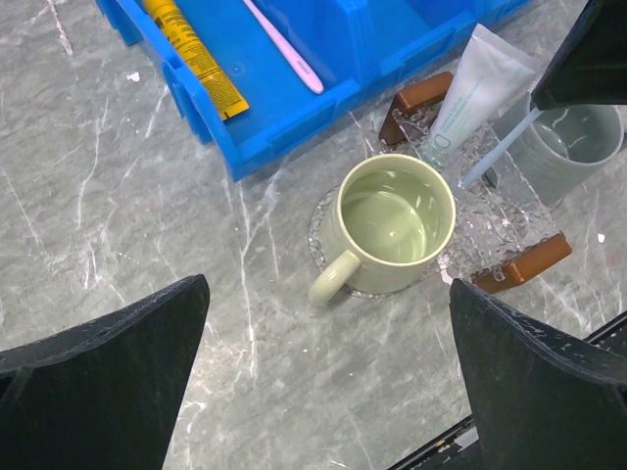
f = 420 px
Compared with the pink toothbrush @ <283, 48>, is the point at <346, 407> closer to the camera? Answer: yes
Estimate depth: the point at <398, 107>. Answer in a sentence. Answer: Seen from the camera, the point at <398, 107> lies at a depth of 36.7 centimeters.
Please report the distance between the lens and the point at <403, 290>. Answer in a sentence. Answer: The z-distance from the camera to the point at <403, 290> is 38.7 centimeters.
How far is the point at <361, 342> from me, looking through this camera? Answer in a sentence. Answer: The point at <361, 342> is at a depth of 37.2 centimeters.
